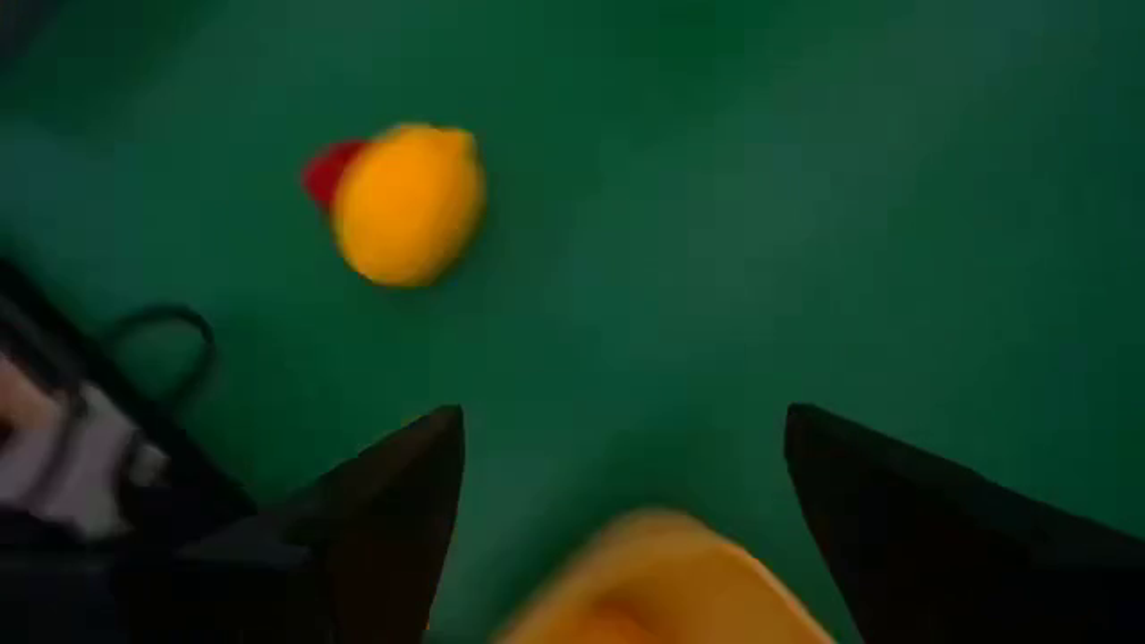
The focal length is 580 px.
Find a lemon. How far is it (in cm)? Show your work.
Pixel: (410, 203)
Opposite edges: (331, 229), (485, 184)
Span in the image = √((485 - 331)² + (229 - 184)²) = 160 px
Real span ≈ 6.7 cm
Depth = focal length · real span / span in the image = 580 · 6.7 / 160 = 24.3 cm
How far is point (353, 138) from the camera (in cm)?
27.0
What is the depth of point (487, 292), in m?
0.27
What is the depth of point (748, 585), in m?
0.19
